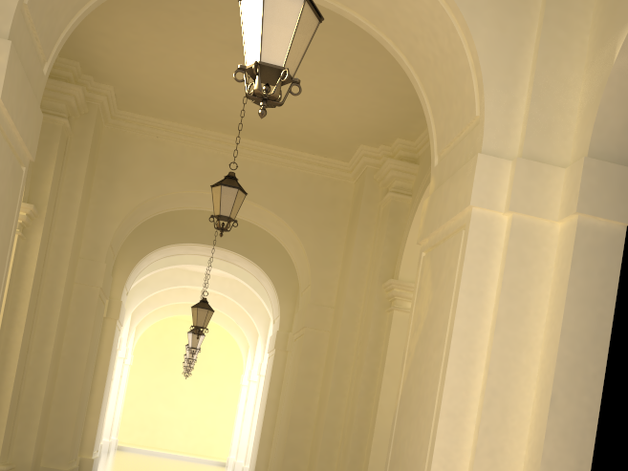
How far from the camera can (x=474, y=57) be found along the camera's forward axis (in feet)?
23.2

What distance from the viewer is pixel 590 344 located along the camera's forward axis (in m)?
6.23

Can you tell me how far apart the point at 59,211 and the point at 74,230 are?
0.37 metres

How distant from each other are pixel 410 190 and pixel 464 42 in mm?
6734

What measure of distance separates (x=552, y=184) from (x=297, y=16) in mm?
2777

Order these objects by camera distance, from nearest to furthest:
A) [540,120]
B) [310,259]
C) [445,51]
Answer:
[540,120] → [445,51] → [310,259]

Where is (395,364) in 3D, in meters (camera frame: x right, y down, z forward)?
(1.26, 1.98, 12.87)

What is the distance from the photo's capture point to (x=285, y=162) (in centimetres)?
1540

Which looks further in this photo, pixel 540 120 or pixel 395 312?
pixel 395 312

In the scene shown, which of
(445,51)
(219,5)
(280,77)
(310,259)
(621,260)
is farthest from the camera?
(310,259)

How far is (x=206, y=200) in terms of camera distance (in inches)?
621

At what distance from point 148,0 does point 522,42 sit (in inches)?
222

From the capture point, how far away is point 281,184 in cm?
1540

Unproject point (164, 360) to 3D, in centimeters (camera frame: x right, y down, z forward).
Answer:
(-724, 602, 4042)

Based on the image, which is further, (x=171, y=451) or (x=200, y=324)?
(x=171, y=451)

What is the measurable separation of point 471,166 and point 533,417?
81.1 inches

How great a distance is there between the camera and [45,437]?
13.7m

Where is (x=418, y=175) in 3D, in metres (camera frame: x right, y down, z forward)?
(1.66, -0.93, 13.70)

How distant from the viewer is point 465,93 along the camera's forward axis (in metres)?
7.33

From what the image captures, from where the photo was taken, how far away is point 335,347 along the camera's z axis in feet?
46.4

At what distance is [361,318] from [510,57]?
7462 millimetres

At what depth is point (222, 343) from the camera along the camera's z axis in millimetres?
41043

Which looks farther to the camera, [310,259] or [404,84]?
[310,259]
